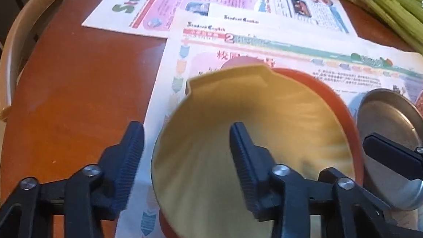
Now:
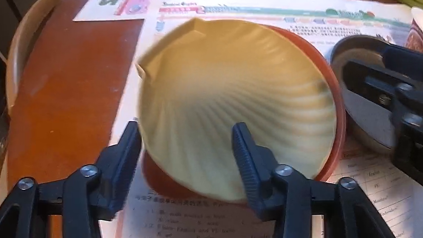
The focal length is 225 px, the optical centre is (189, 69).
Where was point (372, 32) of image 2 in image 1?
[390, 83]
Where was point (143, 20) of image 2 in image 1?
[165, 40]
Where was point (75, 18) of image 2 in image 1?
[85, 23]
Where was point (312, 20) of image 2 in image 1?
[339, 64]
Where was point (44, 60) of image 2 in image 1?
[46, 68]
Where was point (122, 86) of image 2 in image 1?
[140, 119]
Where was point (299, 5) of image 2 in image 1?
[326, 46]
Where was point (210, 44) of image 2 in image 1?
[248, 91]
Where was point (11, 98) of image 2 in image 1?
[4, 100]
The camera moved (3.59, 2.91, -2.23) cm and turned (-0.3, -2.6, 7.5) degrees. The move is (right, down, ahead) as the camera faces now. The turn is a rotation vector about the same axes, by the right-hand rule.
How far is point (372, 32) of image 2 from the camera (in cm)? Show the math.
Same point in image 1: (390, 83)
Lens distortion: too large to triangulate
Estimated depth ~ 21.5 cm
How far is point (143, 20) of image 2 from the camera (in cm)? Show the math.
Same point in image 1: (165, 40)
Lens distortion: small
Without the rotation = (165, 40) rotated by (0.3, 2.6, -7.5) degrees = (172, 42)
Parallax in x = 172 - 143 = 29 px
Pixels from centre = 172 - 189 = -17 px
Depth = (focal length * move right - pixels from centre * move ahead) / parallax = (225 * 3.59 - (-17) * (-2.23)) / 29 = (807.75 - 37.91) / 29 = 769.84 / 29 = 26.5 cm
